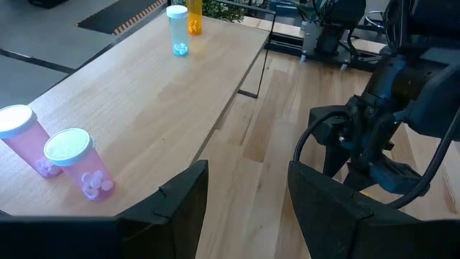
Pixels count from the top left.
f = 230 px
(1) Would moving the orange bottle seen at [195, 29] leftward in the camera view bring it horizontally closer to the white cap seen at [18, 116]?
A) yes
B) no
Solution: A)
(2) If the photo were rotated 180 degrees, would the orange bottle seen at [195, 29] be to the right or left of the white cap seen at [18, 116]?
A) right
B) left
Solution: B)
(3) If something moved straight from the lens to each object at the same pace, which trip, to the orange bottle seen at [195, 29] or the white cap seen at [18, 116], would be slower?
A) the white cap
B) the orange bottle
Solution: B)
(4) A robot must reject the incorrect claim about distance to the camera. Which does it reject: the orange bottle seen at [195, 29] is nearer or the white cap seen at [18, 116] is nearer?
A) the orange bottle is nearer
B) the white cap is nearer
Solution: A)
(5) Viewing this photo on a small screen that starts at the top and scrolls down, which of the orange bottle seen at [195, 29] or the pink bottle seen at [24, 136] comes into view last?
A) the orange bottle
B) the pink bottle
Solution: B)
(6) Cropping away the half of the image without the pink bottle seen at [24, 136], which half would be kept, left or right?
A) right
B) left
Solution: B)
